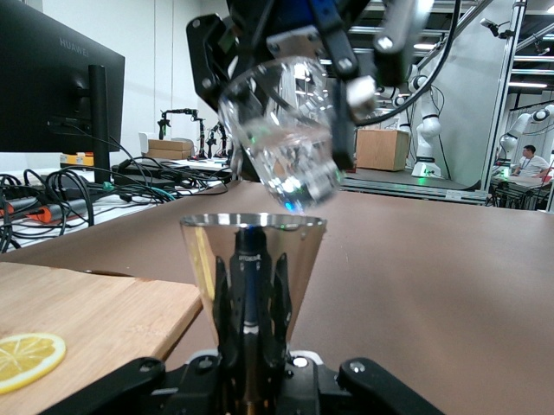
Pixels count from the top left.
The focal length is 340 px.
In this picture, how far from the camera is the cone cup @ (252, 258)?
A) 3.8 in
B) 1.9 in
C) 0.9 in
A
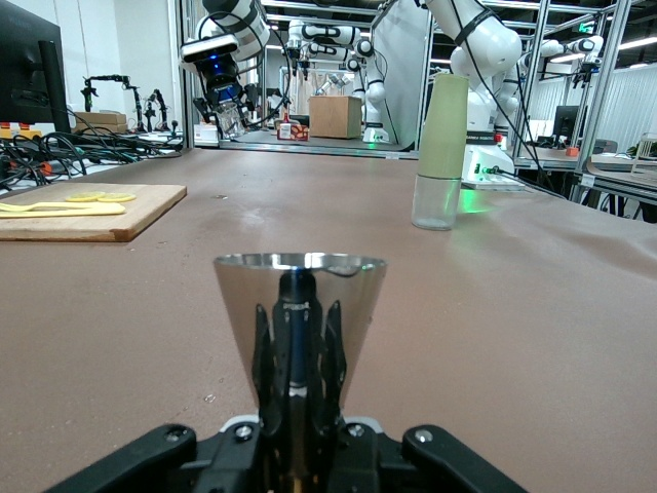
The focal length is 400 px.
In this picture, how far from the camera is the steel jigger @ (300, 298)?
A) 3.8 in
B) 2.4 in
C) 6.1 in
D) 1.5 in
A
